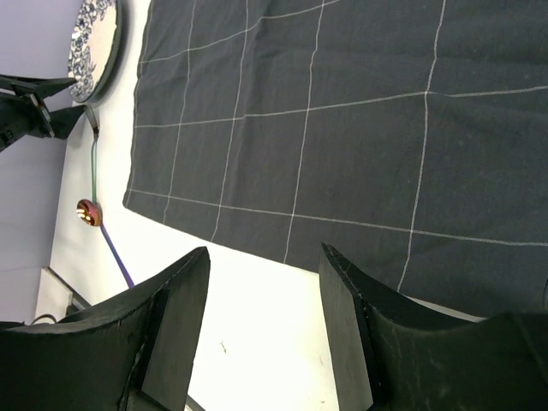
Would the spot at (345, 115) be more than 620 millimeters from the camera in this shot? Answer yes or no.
no
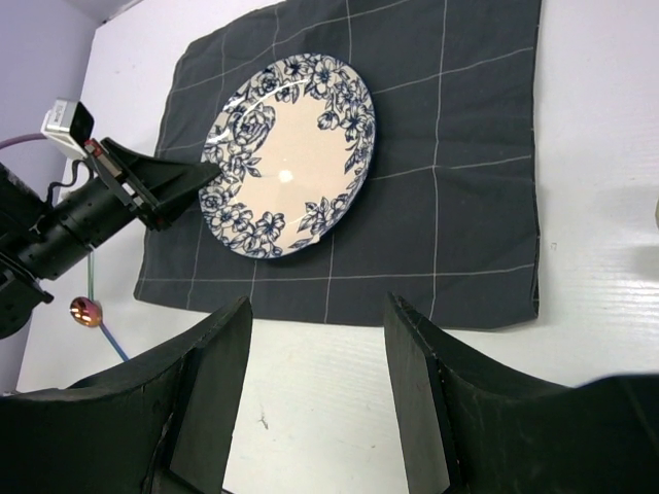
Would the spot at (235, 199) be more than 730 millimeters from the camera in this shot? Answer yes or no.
no
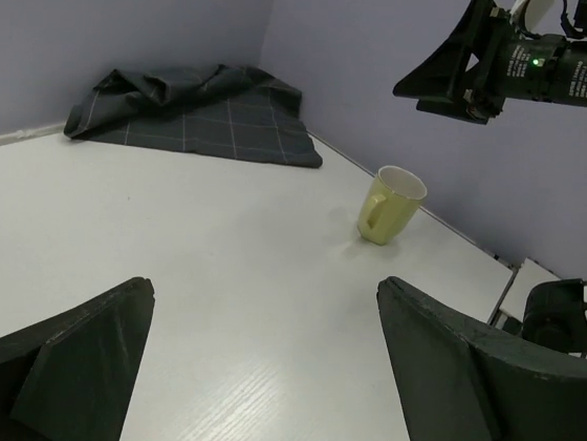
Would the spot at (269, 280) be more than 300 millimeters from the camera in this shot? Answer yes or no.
yes
